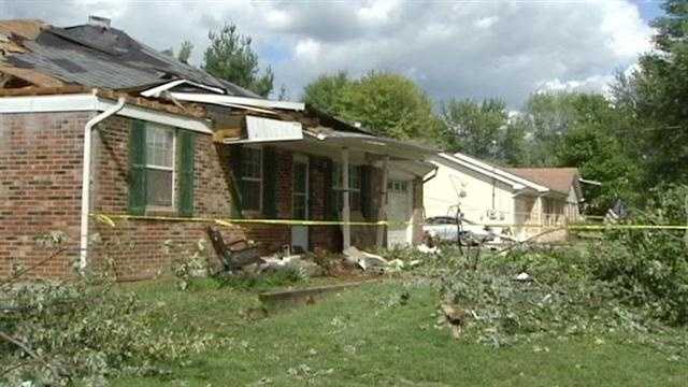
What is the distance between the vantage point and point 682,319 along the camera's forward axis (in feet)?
36.7

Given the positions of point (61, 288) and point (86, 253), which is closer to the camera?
point (61, 288)

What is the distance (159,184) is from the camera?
14.0 meters

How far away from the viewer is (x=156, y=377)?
24.7ft

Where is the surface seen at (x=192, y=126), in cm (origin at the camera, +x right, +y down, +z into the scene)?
(-239, -106, 1463)

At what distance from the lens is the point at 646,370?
28.5 feet

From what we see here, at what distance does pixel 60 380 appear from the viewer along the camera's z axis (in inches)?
218

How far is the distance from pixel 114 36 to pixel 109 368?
44.3 feet

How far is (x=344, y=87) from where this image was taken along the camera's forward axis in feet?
235

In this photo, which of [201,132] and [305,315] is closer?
[305,315]

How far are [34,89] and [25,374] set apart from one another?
302 inches

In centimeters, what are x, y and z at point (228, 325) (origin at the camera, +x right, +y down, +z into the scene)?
(-134, 152, 1070)

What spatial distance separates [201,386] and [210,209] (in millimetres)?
8071

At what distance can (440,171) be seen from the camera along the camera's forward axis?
41719 mm

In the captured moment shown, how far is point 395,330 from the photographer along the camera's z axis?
10078 millimetres

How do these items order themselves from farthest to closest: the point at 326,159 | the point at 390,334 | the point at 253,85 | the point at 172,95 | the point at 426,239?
the point at 253,85
the point at 426,239
the point at 326,159
the point at 172,95
the point at 390,334

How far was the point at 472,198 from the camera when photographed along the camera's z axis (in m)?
41.2

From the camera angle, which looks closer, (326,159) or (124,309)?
(124,309)

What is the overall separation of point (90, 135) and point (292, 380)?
19.8ft

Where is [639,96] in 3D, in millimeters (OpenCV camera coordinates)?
(10448, -3445, 32781)

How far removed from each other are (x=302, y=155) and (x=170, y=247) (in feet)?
17.4

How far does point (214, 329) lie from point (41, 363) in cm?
566

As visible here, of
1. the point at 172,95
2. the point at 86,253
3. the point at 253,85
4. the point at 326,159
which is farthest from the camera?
the point at 253,85
